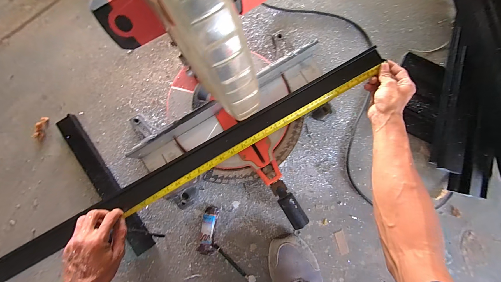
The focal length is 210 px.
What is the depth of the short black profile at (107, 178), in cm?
52.2
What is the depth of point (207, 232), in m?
0.51
